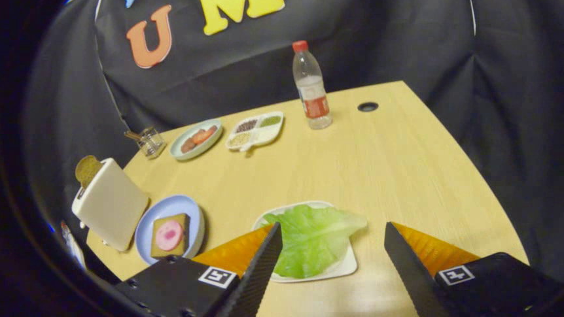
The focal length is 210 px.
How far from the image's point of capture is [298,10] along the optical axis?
0.577 m

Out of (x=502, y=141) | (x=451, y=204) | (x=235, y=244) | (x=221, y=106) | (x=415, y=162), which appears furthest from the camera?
(x=221, y=106)

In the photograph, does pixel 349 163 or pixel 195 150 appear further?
pixel 195 150

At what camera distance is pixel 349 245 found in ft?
0.761

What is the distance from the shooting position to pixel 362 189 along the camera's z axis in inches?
12.13

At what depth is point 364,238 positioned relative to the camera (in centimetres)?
23.8

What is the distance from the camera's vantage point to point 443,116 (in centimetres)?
69.2

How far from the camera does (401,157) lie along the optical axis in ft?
1.073

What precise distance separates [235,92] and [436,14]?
34.76 inches

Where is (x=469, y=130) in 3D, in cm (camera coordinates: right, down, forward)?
(80.5, -11.7, 64.3)

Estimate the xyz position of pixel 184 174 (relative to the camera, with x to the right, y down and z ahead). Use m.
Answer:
(-0.279, 0.060, 0.544)

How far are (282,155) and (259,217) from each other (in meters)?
0.185

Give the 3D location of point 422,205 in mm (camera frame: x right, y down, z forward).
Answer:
(184, 82, 236)

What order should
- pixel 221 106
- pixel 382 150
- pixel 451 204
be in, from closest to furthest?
pixel 451 204 → pixel 382 150 → pixel 221 106

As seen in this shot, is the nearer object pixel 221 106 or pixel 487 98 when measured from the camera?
pixel 487 98

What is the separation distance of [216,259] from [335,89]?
801 millimetres

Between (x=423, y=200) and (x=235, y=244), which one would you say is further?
(x=423, y=200)

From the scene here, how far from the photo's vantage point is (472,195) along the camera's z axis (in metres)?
0.202

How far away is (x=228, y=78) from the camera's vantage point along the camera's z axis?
0.804 metres

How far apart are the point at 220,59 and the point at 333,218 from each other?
80.8 centimetres

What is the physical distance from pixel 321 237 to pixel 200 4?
99.3 centimetres

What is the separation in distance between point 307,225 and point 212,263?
0.629ft

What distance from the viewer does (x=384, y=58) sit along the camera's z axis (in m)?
0.638
